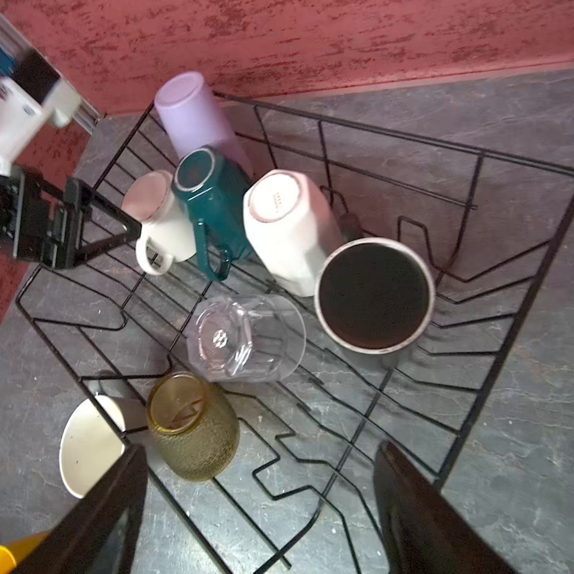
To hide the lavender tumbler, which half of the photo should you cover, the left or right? Left
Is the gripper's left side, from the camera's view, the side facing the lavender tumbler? Yes
